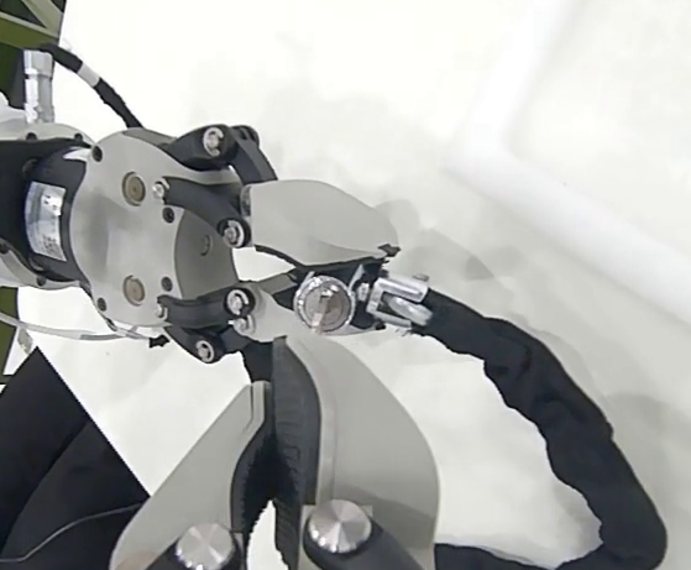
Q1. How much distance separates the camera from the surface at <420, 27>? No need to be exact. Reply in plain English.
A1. The photo places the surface at <420, 27> at a depth of 30 cm.

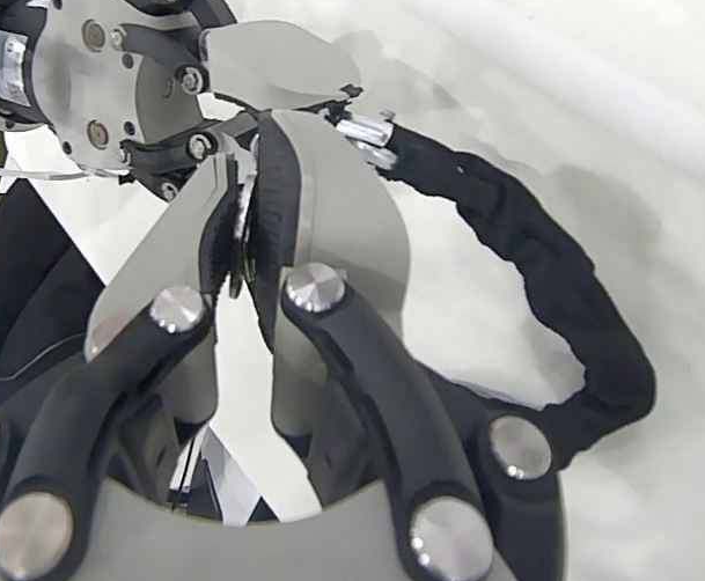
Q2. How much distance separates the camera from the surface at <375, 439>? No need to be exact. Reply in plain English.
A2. The photo places the surface at <375, 439> at a depth of 8 cm.

